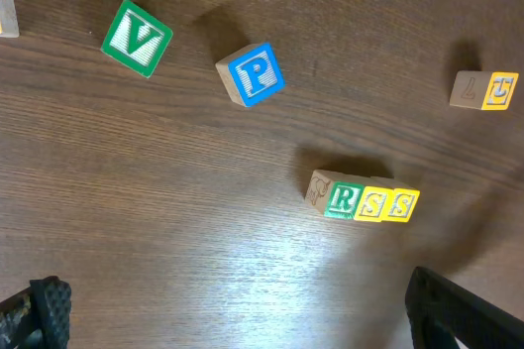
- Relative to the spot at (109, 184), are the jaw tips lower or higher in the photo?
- lower
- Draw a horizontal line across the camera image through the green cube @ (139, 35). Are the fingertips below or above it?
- below
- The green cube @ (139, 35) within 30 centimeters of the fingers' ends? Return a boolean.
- true
